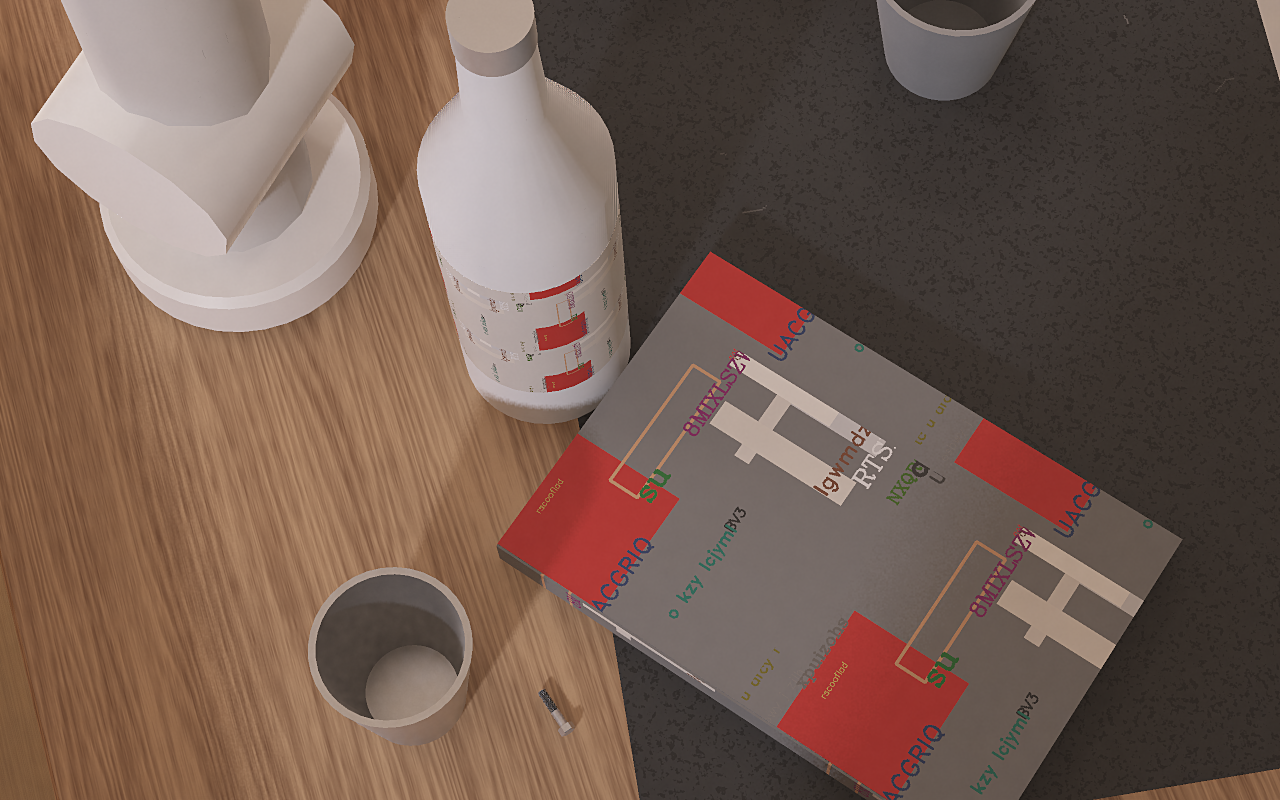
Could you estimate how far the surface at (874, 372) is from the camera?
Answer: That's 1.05 m.
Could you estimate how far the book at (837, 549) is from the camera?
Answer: That's 1.02 m.
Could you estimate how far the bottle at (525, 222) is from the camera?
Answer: That's 0.88 m.
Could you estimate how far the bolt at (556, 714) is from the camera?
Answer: That's 1.02 m.
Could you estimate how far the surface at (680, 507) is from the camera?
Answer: That's 1.03 m.
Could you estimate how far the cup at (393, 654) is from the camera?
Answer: That's 1.03 m.
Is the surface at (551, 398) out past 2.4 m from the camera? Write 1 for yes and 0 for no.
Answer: 0
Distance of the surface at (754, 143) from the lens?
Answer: Somewhere near 1.11 m.
